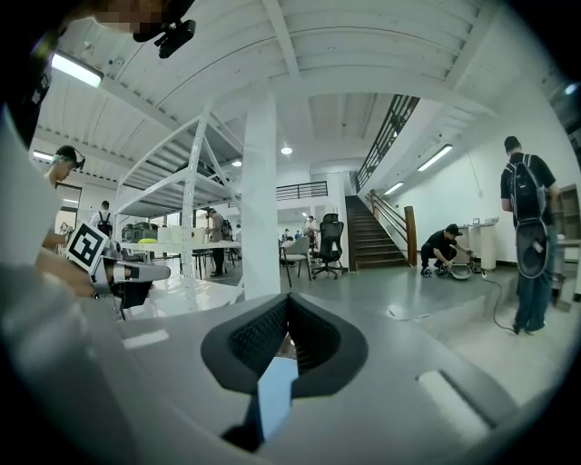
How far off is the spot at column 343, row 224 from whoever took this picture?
248.4 cm
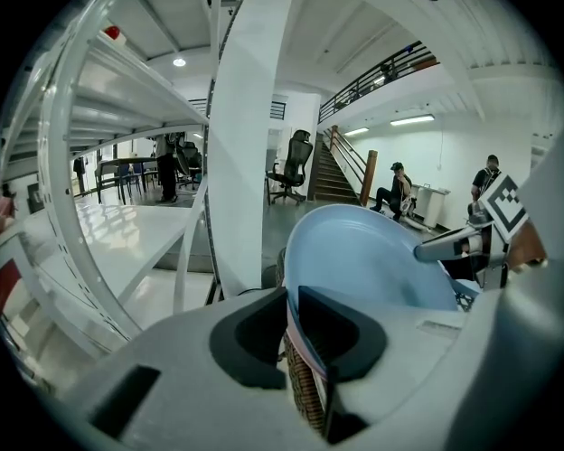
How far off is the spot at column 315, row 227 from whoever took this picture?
15.3 cm
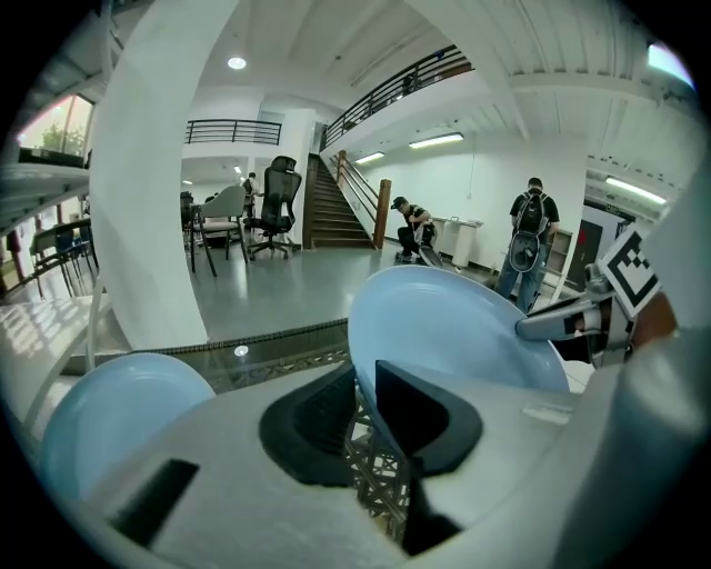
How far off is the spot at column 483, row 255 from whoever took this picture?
263.8 cm
